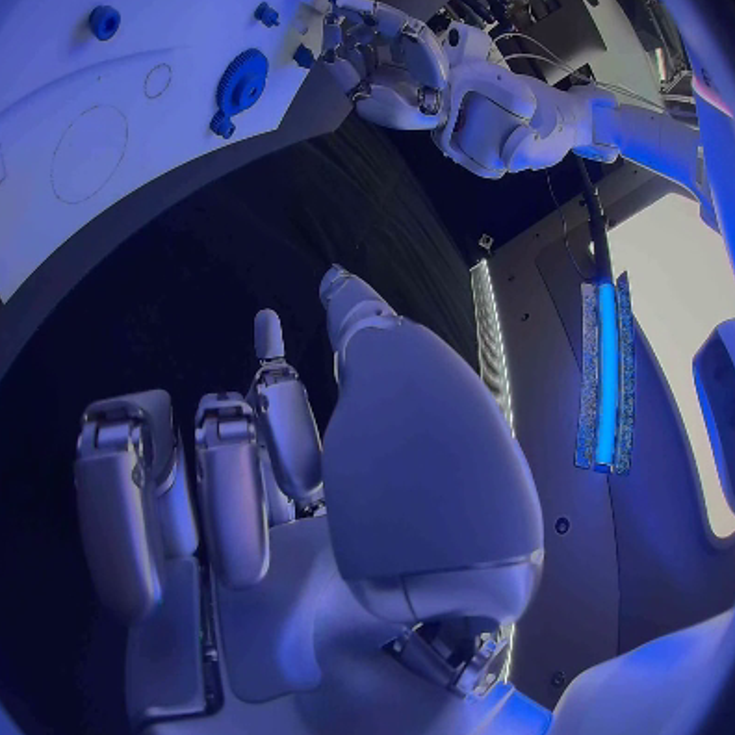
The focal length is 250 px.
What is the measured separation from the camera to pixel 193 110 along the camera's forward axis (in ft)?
0.467

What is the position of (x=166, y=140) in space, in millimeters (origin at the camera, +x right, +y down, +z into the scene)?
(-169, -162, 137)

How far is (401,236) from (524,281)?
51.15 inches

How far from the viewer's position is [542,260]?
6.533 ft

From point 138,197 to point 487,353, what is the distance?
226.6 centimetres

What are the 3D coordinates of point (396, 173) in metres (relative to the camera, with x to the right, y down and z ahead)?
(0.296, -1.418, 2.052)

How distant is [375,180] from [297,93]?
1.569 metres

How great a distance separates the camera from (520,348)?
1.776 m

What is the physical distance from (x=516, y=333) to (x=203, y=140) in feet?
7.208

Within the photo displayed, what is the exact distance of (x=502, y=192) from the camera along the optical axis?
2309 millimetres

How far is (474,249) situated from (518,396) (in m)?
1.785

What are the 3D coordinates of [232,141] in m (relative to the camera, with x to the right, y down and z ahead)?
(-0.162, -0.231, 0.238)

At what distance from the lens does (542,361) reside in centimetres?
155.3

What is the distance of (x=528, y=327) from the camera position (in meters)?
1.806

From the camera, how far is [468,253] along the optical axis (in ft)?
9.327

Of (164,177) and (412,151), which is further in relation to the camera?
(412,151)

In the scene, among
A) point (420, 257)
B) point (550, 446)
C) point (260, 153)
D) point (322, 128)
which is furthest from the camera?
point (420, 257)

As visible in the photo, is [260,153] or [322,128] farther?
[322,128]

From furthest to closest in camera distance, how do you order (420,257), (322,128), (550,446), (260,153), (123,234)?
1. (420,257)
2. (550,446)
3. (322,128)
4. (260,153)
5. (123,234)

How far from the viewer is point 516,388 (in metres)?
1.625

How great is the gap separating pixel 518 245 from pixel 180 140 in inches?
119.48

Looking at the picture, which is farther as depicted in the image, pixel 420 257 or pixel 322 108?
pixel 420 257

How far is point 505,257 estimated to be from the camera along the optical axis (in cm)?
250.8
